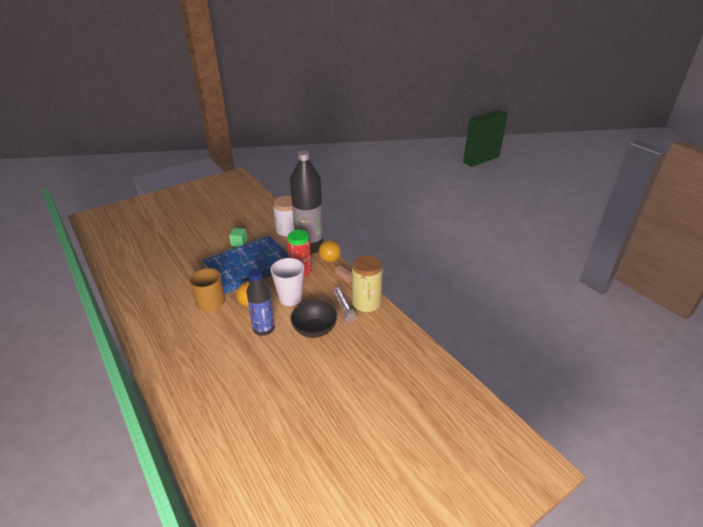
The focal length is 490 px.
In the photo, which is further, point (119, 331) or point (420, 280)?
point (420, 280)

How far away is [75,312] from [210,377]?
5.846 feet

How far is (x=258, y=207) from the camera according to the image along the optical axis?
1706 millimetres

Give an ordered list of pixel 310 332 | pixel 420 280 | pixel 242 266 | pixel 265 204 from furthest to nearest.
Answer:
pixel 420 280 → pixel 265 204 → pixel 242 266 → pixel 310 332

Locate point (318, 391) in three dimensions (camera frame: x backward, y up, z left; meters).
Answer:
(-1.084, -0.284, 0.073)

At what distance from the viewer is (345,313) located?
48.94 inches

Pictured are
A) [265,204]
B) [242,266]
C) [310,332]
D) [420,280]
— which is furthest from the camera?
[420,280]

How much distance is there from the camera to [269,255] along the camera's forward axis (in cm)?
144.3

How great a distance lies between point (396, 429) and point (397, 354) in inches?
8.11

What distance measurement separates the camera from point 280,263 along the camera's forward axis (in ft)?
4.25

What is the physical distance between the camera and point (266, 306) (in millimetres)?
1170

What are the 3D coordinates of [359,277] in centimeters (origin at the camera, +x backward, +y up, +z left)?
(-121.4, -3.6, -2.1)

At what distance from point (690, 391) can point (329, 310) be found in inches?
70.88

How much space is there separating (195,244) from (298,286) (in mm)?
454

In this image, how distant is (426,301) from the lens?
2.57 m

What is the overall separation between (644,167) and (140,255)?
2116mm

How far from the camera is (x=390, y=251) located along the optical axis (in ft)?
9.61

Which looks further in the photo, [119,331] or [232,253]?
[232,253]

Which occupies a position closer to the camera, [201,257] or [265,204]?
[201,257]

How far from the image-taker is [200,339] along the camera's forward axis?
3.967ft

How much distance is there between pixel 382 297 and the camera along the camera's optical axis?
4.368ft

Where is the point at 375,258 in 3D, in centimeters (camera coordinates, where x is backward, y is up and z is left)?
(-124.4, 1.2, -6.2)

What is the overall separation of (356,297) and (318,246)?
28.8 cm
